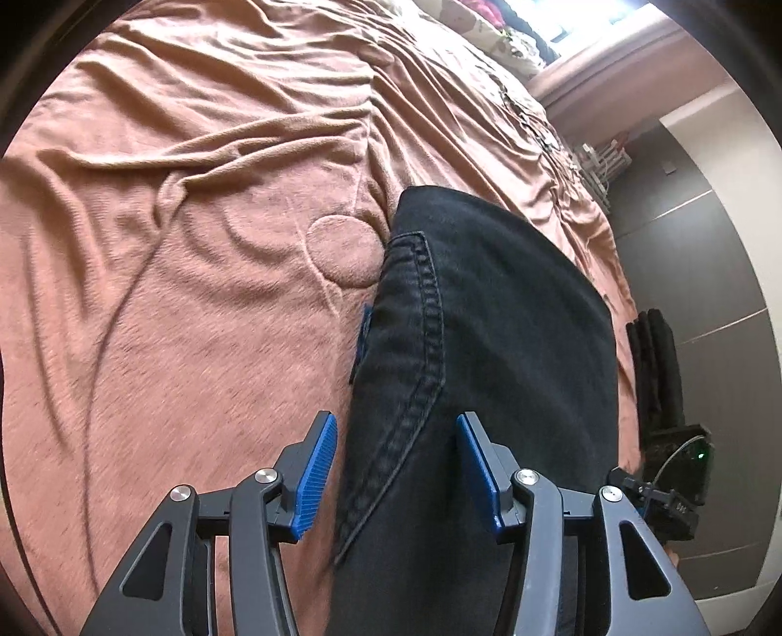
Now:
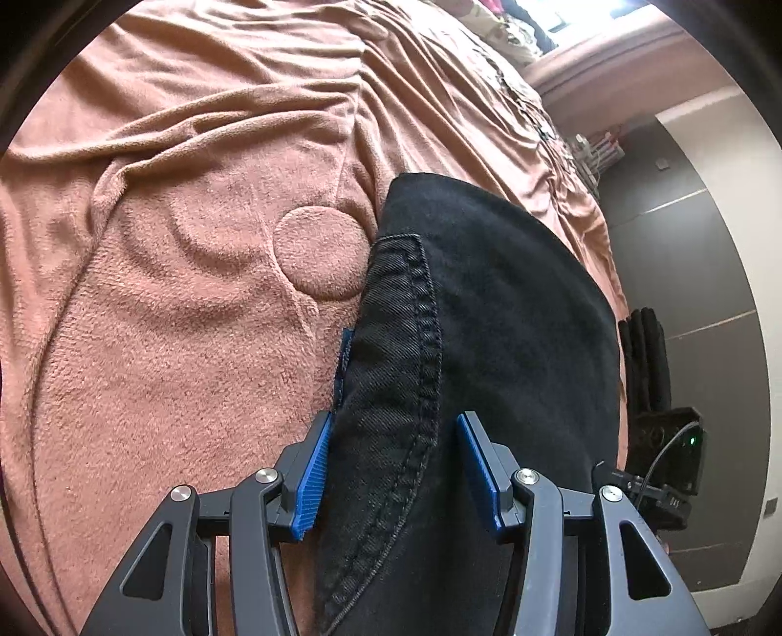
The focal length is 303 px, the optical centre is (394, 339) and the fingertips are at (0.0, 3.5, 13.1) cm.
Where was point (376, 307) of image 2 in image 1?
[388, 293]
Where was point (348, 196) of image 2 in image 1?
[364, 208]
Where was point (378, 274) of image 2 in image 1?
[390, 262]
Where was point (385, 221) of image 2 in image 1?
[396, 225]
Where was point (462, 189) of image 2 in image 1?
[462, 198]
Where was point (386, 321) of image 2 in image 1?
[396, 308]
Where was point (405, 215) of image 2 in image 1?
[412, 218]
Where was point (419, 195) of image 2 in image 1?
[424, 202]
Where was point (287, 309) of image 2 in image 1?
[317, 292]
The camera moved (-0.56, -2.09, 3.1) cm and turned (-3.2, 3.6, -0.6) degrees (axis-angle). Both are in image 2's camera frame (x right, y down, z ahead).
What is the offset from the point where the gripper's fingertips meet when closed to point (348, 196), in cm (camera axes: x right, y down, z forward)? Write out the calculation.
Match in image 1: (364, 208)
Lens distortion: small
Corrected for the turn = (364, 208) rotated by (3.2, -3.6, 0.6) degrees = (345, 186)
Parallax in y = 186 - 196 = -10 px
Pixels from centre = 186 - 339 = -153 px
Depth = (focal length × move down - pixels from centre × move ahead) / parallax = (303 × (-2.09) - (-153) × 3.1) / (-10) = (-633.27 - (-474.3)) / (-10) = -158.97 / (-10) = 15.9 cm
Right of the camera ≈ -2.7 cm
Down from the camera ≈ -8.2 cm
From the fingertips = (right, down, depth) - fingertips = (-2.7, -8.2, 15.9) - (0.0, 3.5, 13.1) = (-2.7, -11.7, 2.8) cm
If I closed now, would that point be between the fingertips? no
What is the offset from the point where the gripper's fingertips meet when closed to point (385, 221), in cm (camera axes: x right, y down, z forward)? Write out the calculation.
Match in image 1: (396, 225)
Lens distortion: small
Corrected for the turn = (396, 225) rotated by (3.2, -3.6, 0.6) degrees = (378, 205)
Parallax in y = 205 - 221 = -16 px
Pixels from centre = 205 - 339 = -134 px
Depth = (focal length × move down - pixels from centre × move ahead) / parallax = (303 × (-2.09) - (-134) × 3.1) / (-16) = (-633.27 - (-415.4)) / (-16) = -217.87 / (-16) = 13.6 cm
Right of the camera ≈ -0.4 cm
Down from the camera ≈ -5.6 cm
From the fingertips = (right, down, depth) - fingertips = (-0.4, -5.6, 13.6) - (0.0, 3.5, 13.1) = (-0.4, -9.1, 0.5) cm
If I closed now, would that point be between the fingertips? no
